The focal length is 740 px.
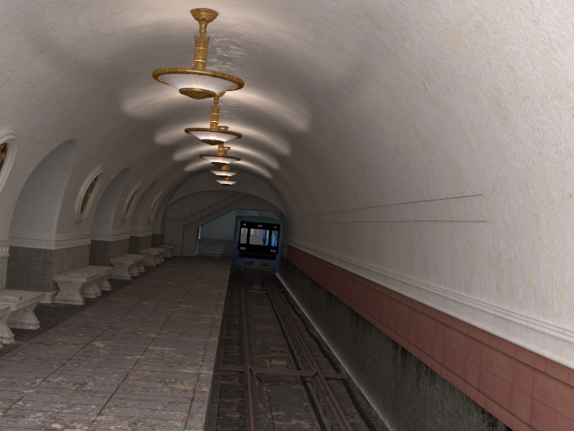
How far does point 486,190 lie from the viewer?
6.39 meters

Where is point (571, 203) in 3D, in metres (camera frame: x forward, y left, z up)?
(4.85, -1.86, 0.08)

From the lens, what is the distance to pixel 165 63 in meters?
10.6

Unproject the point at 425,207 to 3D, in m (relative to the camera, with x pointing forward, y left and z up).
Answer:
(8.57, -1.61, 0.09)

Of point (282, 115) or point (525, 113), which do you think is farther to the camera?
point (282, 115)

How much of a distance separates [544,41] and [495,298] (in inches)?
109

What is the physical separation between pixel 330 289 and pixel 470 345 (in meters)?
10.4

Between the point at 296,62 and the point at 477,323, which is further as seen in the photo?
the point at 296,62

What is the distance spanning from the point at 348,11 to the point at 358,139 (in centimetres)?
407

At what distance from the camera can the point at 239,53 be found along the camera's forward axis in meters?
9.86

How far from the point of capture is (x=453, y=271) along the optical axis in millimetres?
7730

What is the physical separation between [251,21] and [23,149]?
390 cm

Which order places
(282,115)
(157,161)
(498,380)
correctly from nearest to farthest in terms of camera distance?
(498,380), (282,115), (157,161)

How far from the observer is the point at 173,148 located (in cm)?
2025

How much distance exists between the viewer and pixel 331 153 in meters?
13.2

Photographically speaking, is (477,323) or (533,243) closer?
(533,243)

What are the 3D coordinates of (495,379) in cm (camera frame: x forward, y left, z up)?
(632, -179, -140)

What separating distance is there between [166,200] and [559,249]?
88.0 feet

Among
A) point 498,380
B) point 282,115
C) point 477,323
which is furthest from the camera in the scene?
point 282,115

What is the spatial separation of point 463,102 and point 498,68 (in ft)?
3.13

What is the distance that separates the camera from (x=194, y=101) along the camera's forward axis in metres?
14.0

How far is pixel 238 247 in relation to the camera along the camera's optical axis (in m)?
35.0

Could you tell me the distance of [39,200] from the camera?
13357 mm
